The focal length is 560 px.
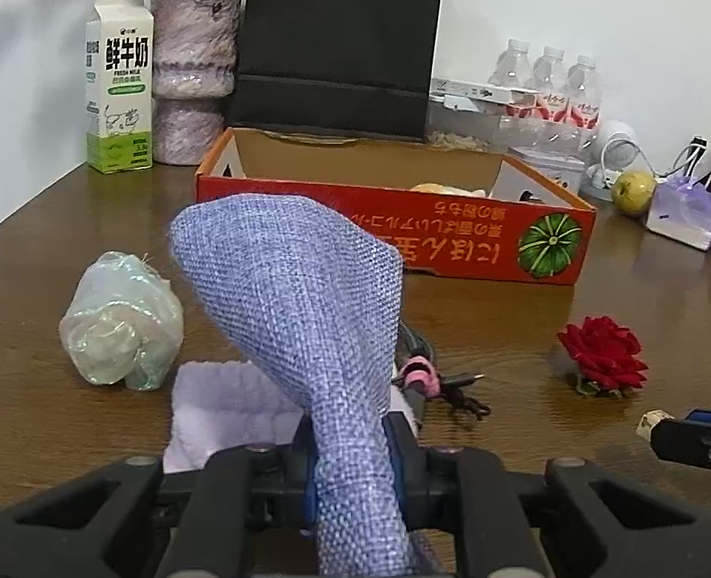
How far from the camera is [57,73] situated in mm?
738

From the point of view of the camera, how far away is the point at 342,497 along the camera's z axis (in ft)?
0.344

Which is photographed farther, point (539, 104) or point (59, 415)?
point (539, 104)

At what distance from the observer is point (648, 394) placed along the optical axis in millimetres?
318

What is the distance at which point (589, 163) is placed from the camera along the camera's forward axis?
849 mm

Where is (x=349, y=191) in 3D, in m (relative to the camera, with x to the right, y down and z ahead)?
(-0.005, -0.073, 0.407)

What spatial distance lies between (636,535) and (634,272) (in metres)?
0.530

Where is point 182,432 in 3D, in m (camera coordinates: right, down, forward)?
(-0.066, 0.055, 0.199)

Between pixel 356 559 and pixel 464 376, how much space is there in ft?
0.677

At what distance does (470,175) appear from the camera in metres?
0.647

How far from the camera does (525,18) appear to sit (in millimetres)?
777

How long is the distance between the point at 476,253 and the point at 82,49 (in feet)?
2.257

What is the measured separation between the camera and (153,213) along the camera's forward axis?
1.732 ft

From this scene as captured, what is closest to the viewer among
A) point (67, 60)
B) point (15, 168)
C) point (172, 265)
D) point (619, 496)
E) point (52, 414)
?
point (619, 496)

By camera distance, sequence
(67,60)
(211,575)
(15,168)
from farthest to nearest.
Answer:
(15,168) > (67,60) > (211,575)

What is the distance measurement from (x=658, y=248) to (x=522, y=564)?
677 mm

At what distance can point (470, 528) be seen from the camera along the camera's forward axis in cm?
7.4

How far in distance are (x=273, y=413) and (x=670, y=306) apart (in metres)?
0.411

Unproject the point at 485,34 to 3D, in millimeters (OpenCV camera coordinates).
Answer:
(203, -397, 785)

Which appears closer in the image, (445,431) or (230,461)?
(230,461)

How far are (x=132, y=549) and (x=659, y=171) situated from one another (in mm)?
1055

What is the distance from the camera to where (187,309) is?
14.12 inches

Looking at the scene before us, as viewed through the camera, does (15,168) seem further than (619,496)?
Yes
